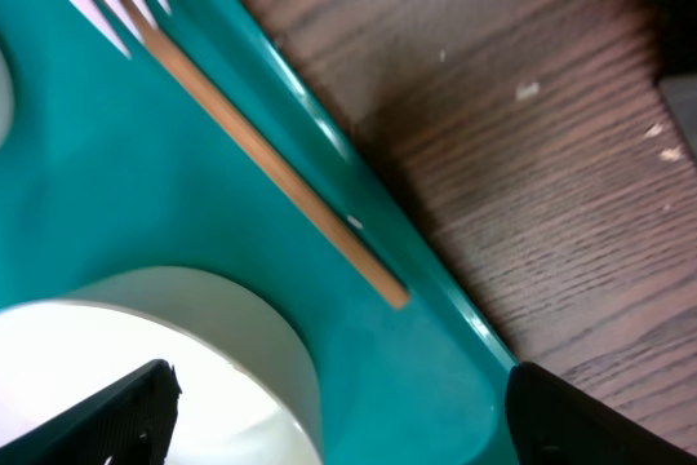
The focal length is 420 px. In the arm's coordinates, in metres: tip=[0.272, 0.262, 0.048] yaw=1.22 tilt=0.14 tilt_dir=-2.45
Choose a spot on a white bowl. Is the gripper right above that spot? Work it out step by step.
White bowl: pixel (39, 355)
Spot straight below the gripper: (359, 282)
Gap right in the picture ≈ -0.101 m
Gap up in the picture ≈ -0.020 m
Picture right, in the arm's axes = (cos(yaw), sin(yaw)) = (cos(1.22), sin(1.22)) = (0.344, 0.939)
Picture up, in the arm's axes = (-sin(yaw), cos(yaw)) = (-0.939, 0.344)
Move = gap right * picture right + gap up * picture up = -0.101 * (0.344, 0.939) + (-0.020) * (-0.939, 0.344) = (-0.016, -0.102) m
Goal = tip + move = (0.272, 0.262) + (-0.016, -0.102) = (0.256, 0.160) m
Distance to move = sqrt((-0.016)^2 + (-0.102)^2) = 0.103 m
Lined up (within 0.02 m)? 0.103 >= 0.02, so no
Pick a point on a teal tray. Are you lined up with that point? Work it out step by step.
Teal tray: pixel (116, 189)
Spot straight below the gripper: (359, 282)
Gap right in the picture ≈ -0.084 m
Gap up in the picture ≈ 0.029 m
Picture right, in the arm's axes = (cos(yaw), sin(yaw)) = (cos(1.22), sin(1.22)) = (0.344, 0.939)
Picture up, in the arm's axes = (-sin(yaw), cos(yaw)) = (-0.939, 0.344)
Move = gap right * picture right + gap up * picture up = -0.084 * (0.344, 0.939) + 0.029 * (-0.939, 0.344) = (-0.056, -0.069) m
Goal = tip + move = (0.272, 0.262) + (-0.056, -0.069) = (0.216, 0.193) m
Distance to move = sqrt((-0.056)^2 + (-0.069)^2) = 0.089 m
Lined up (within 0.02 m)? 0.089 >= 0.02, so no
